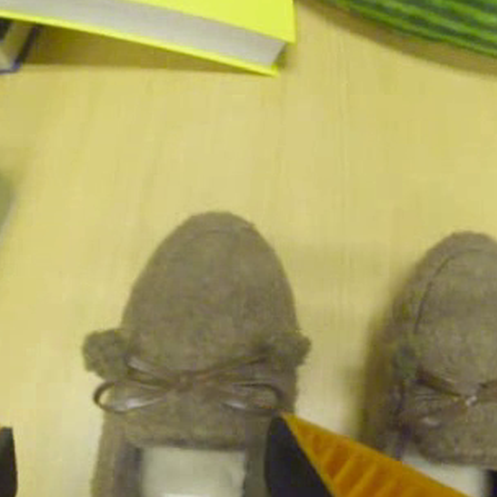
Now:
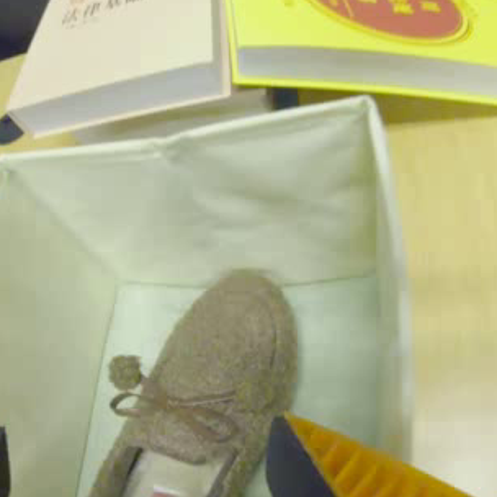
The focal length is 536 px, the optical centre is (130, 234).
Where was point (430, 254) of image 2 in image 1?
[58, 182]
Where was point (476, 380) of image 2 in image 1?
[44, 306]
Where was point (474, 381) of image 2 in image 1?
[42, 307]
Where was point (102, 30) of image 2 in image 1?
out of view
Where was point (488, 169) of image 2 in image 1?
[163, 115]
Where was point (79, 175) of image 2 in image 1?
out of view
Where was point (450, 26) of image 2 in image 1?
out of view
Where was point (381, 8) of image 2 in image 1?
out of view
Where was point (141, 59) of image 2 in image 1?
out of view
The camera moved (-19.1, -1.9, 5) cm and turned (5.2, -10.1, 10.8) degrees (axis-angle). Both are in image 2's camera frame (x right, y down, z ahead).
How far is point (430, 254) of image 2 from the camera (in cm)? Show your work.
Same point in image 1: (58, 182)
Lens distortion: too large to triangulate
Depth ≈ 32.2 cm
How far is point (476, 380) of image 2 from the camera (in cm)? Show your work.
Same point in image 1: (44, 306)
Lens distortion: too large to triangulate
Depth ≈ 26.3 cm
